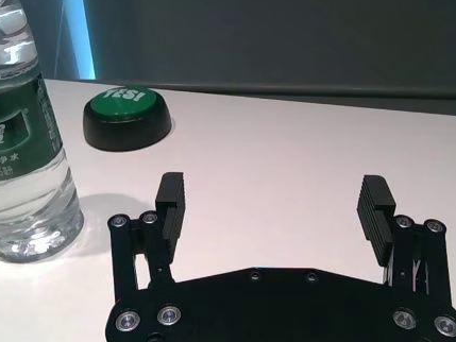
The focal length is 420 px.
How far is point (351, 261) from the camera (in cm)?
27.9
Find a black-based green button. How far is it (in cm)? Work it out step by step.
Location: (125, 118)
Edge pixels: (83, 118), (170, 118)
Apparent size = 170 - 83 = 87 px
Physical size: about 8.2 cm
Depth = focal length * physical size / apparent size = 420 * 8.2 / 87 = 39.6 cm
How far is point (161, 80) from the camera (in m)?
1.061
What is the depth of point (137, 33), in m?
1.002
